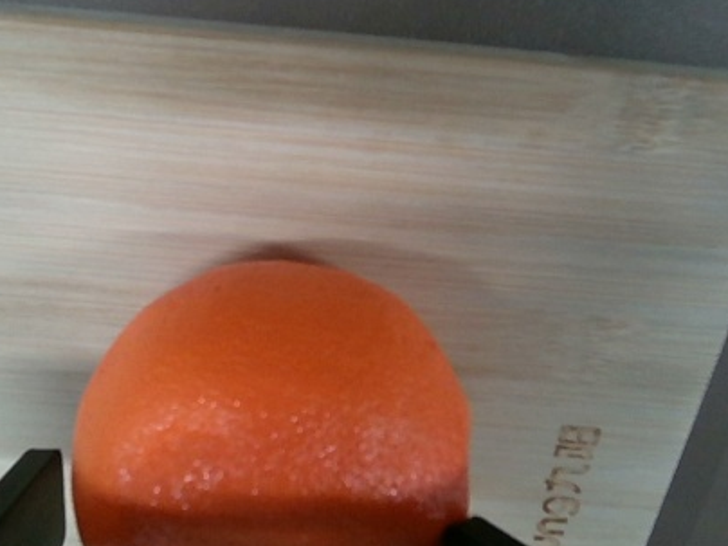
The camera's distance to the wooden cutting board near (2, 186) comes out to 140 millimeters.
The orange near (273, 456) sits 113 millimeters from the camera.
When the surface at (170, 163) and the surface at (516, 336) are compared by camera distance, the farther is the surface at (516, 336).
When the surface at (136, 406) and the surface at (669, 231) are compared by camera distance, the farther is the surface at (669, 231).
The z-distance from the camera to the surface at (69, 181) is 140 millimeters.
